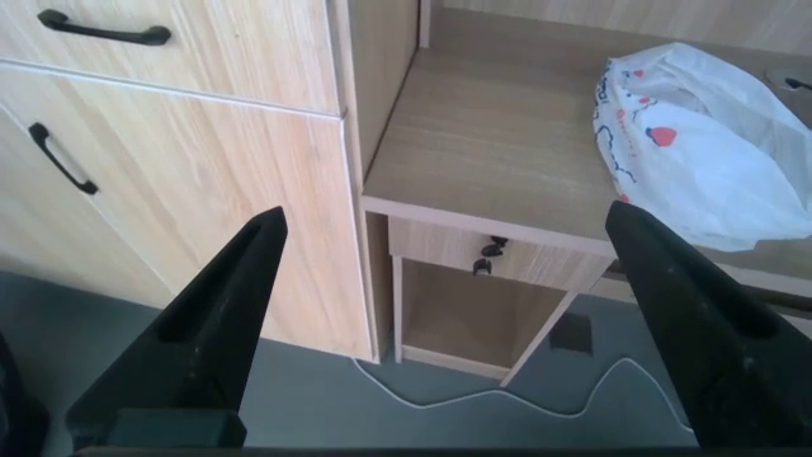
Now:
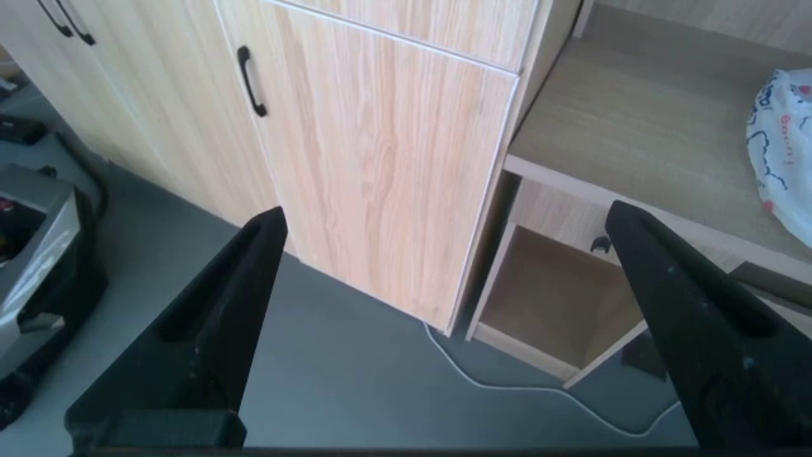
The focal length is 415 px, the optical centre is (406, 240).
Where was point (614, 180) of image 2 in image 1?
[476, 203]
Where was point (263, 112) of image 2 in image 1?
[92, 189]
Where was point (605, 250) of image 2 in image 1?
[488, 271]
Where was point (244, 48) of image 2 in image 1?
[37, 126]
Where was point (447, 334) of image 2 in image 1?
[376, 362]
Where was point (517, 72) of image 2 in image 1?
[339, 116]
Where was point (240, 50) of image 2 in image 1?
[33, 127]
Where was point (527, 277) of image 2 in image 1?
[443, 286]
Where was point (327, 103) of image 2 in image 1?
[158, 171]
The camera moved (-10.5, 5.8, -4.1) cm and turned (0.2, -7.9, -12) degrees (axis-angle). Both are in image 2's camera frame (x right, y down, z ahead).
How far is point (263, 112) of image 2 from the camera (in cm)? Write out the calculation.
Same point in image 1: (92, 189)
Lens distortion: small
Without the rotation = (92, 189) rotated by (-0.2, 7.9, 12) degrees = (189, 142)
Disparity in x = 189 - 263 = -74 px
Pixels from centre = 189 - 406 = -217 px
Depth = (focal length * move right - pixels from centre * move ahead) / disparity = (415 * (-10.5) - (-217) * (-4.1)) / (-74) = (-4357.5 - 889.7) / (-74) = -5247.2 / (-74) = 70.9 cm
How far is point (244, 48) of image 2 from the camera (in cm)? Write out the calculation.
Same point in image 1: (37, 126)
Lens distortion: small
Without the rotation = (37, 126) rotated by (-0.2, 7.9, 12) degrees = (156, 77)
Disparity in x = 156 - 244 = -88 px
Pixels from centre = 156 - 406 = -250 px
Depth = (focal length * move right - pixels from centre * move ahead) / disparity = (415 * (-10.5) - (-250) * (-4.1)) / (-88) = (-4357.5 - 1025) / (-88) = -5382.5 / (-88) = 61.2 cm
